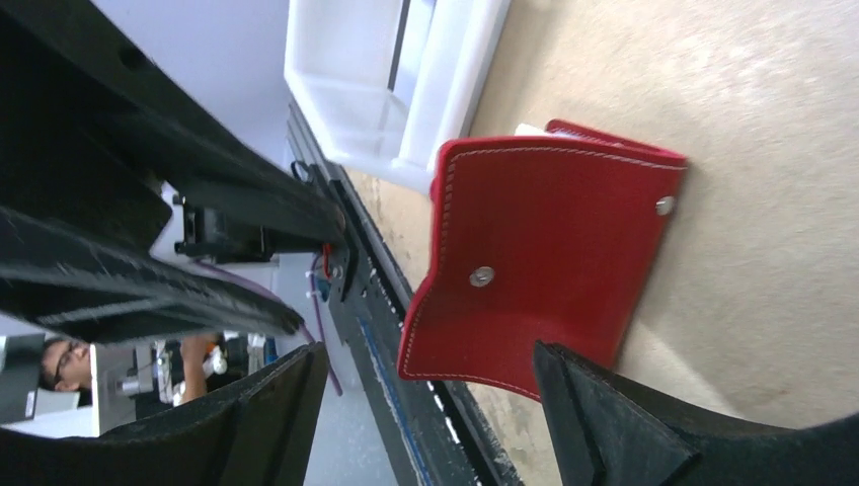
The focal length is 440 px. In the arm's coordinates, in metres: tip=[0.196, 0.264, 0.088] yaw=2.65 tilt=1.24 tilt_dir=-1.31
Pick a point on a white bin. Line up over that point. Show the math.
White bin: at (380, 131)
Spot straight below the gripper: (598, 335)
Offset right in the picture ≈ -0.127 m
Offset up in the picture ≈ 0.112 m
Picture right, in the arm's axes = (cos(yaw), sin(yaw)) = (cos(2.65), sin(2.65)) = (-0.882, 0.472)
Picture up, in the arm's axes = (-sin(yaw), cos(yaw)) = (-0.472, -0.882)
Move = offset right * picture right + offset up * picture up = -0.127 * (-0.882, 0.472) + 0.112 * (-0.472, -0.882) = (0.059, -0.159) m
Goal = tip + move = (0.196, 0.264) + (0.059, -0.159) = (0.255, 0.105) m
Distance to move = sqrt(0.059^2 + (-0.159)^2) = 0.170 m
Already lined up (within 0.02 m)? 0.170 >= 0.02, so no
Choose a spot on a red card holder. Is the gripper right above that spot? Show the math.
Red card holder: at (553, 205)
Spot straight below the gripper: (598, 335)
Offset right in the picture ≈ 0.024 m, ignoring height (the point only appears left of the landing spot because of the viewpoint)
Offset up in the picture ≈ 0.049 m
Picture right, in the arm's axes = (cos(yaw), sin(yaw)) = (cos(2.65), sin(2.65)) = (-0.882, 0.472)
Picture up, in the arm's axes = (-sin(yaw), cos(yaw)) = (-0.472, -0.882)
Move = offset right * picture right + offset up * picture up = 0.024 * (-0.882, 0.472) + 0.049 * (-0.472, -0.882) = (-0.044, -0.032) m
Goal = tip + move = (0.196, 0.264) + (-0.044, -0.032) = (0.152, 0.232) m
Distance to move = sqrt((-0.044)^2 + (-0.032)^2) = 0.054 m
Lined up (within 0.02 m)? 0.054 >= 0.02, so no
